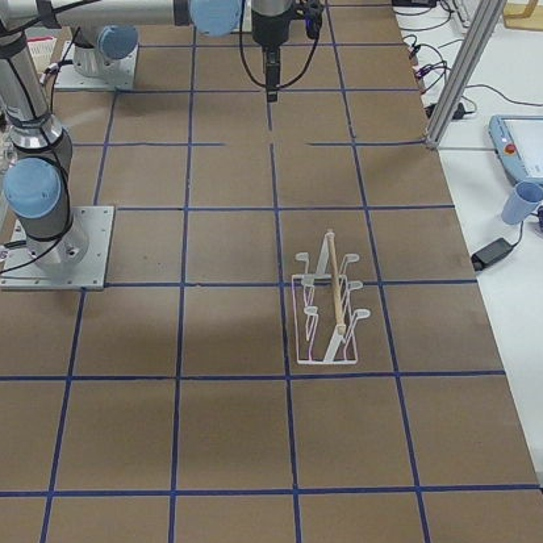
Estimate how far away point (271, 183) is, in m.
1.345
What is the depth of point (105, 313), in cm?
114.6
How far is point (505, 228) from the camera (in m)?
1.355
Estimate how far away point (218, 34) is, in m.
0.735
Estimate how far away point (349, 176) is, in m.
1.353
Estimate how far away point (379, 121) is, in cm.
146.4
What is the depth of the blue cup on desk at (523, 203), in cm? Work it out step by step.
Edge pixels: (512, 223), (534, 183)
Physical span ≈ 12.0 cm
Span in pixels = √((534 - 512)² + (223 - 183)²) = 46 px
Focal length ≈ 490 px
Depth = focal length · physical span / span in pixels = 490 · 12.0 / 46 = 127.8 cm
